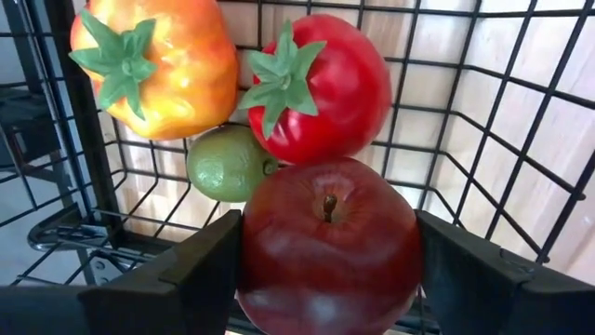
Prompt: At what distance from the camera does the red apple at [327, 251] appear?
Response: It's about 8.3 centimeters away.

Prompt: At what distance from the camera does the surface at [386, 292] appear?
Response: It's about 8.3 centimeters away.

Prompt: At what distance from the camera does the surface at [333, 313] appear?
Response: It's about 8.0 centimeters away.

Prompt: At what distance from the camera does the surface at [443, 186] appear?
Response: It's about 19.4 centimeters away.

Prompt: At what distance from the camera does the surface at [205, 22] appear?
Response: It's about 13.6 centimeters away.

